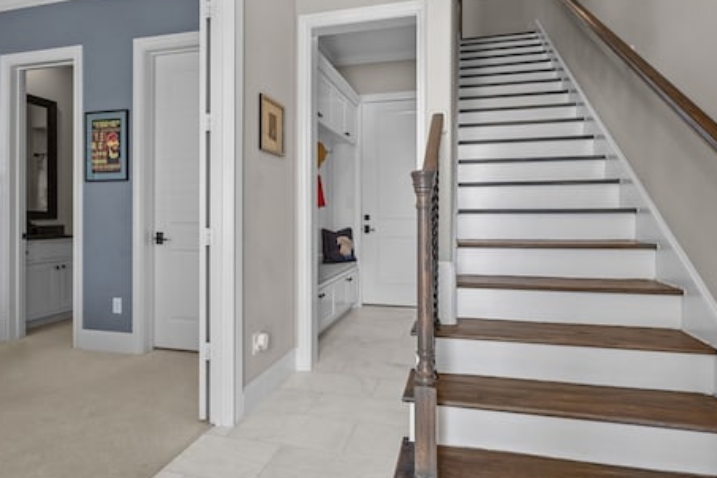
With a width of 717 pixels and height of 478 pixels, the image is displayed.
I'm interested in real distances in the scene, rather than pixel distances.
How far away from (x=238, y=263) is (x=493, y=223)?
4.70ft

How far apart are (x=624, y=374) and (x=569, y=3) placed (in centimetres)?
240

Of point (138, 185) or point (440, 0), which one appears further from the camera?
point (138, 185)

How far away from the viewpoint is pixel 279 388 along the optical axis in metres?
2.86

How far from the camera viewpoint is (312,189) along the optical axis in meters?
3.17

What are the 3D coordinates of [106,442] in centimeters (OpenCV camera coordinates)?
(-119, 96, 221)

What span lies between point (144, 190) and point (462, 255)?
2491 millimetres

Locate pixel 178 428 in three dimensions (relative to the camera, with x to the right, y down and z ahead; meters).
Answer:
(-0.91, 0.95, 2.35)

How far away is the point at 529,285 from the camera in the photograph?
6.93 feet

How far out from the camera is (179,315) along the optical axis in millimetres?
3604

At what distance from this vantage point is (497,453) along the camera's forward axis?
65.1 inches

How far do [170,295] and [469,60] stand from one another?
3493 millimetres

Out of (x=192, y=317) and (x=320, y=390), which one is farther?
(x=192, y=317)

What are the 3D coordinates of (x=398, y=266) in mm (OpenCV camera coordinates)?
(451, 305, 5183)

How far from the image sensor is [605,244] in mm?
2265

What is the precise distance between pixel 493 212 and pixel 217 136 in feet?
5.12

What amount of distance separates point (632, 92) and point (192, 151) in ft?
9.78

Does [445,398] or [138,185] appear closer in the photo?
[445,398]

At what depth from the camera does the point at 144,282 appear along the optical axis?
11.5ft

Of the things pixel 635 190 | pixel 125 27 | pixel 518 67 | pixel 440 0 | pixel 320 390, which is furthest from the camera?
pixel 518 67

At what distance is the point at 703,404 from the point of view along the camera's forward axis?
1.61 metres

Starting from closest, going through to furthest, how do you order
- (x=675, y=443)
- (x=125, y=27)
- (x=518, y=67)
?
1. (x=675, y=443)
2. (x=125, y=27)
3. (x=518, y=67)

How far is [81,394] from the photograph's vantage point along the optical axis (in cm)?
275
